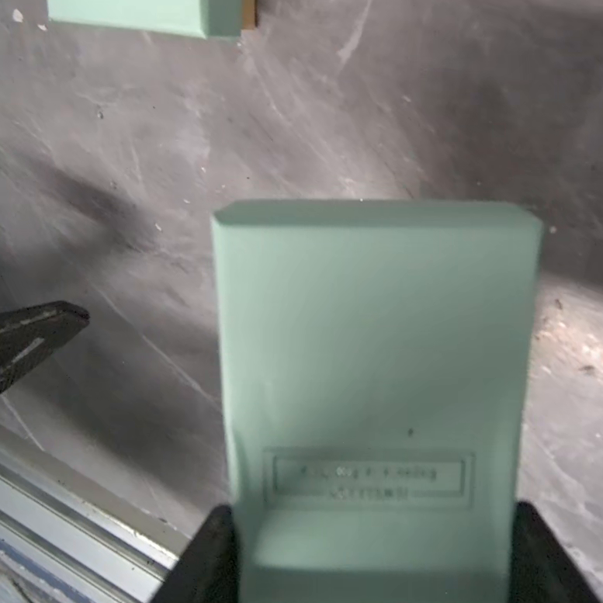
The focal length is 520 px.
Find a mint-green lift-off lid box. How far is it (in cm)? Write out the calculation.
Location: (376, 348)
Edge pixels: (225, 440), (520, 444)
Size in pixels = √((520 - 225)² + (444 - 440)²) = 295 px
True size ≈ 5.0 cm
Distance = focal length · true size / size in pixels = 520 · 5.0 / 295 = 8.8 cm
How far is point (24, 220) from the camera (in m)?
0.21
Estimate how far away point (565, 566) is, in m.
0.08
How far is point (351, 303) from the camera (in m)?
0.09
